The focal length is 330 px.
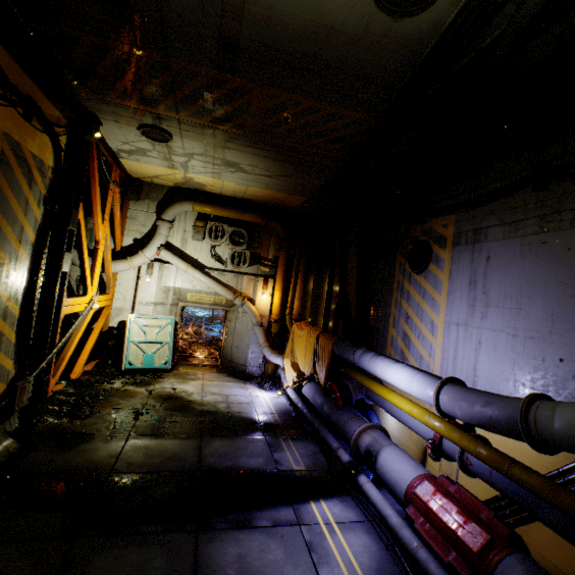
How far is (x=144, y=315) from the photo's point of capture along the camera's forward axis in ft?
40.2

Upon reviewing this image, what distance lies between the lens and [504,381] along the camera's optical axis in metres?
5.28

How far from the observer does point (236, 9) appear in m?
4.29

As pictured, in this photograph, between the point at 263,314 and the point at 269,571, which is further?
the point at 263,314

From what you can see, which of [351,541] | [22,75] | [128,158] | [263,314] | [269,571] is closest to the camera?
[269,571]

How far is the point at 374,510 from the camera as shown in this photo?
18.6ft

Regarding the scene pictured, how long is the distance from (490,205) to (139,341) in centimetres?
1141

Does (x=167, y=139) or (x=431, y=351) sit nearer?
(x=431, y=351)

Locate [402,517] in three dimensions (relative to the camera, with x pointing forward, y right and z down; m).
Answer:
(5.56, 1.93, 3.84)

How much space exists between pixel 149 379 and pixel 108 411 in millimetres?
2956

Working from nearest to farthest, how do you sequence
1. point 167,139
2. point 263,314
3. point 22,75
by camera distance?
point 22,75, point 167,139, point 263,314

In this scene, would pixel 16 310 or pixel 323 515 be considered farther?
pixel 16 310

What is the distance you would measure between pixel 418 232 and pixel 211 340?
561 inches

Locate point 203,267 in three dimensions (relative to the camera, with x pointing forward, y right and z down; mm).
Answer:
(13424, -3429, -834)

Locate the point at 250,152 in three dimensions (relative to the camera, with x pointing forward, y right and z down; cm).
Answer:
(879, -101, -369)

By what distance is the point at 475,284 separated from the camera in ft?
19.9

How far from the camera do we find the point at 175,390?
414 inches

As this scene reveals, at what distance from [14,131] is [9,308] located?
3.02 meters

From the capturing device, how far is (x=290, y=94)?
596 centimetres

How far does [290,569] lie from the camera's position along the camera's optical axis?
4.27 meters

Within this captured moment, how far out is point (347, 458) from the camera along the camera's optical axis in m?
6.75

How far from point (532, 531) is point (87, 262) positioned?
1106 cm

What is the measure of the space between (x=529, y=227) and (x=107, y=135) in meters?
10.2
